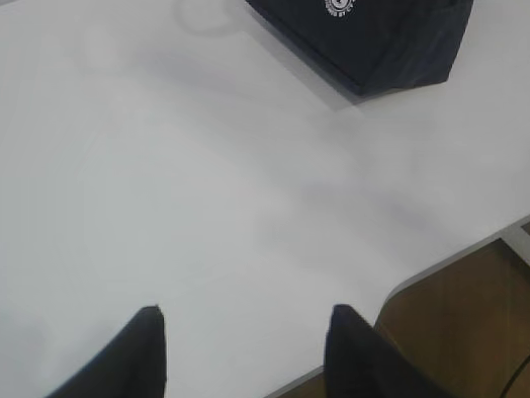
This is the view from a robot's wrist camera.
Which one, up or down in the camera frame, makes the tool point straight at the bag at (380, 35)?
up
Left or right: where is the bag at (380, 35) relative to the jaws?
right
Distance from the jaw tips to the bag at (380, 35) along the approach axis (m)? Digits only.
0.335
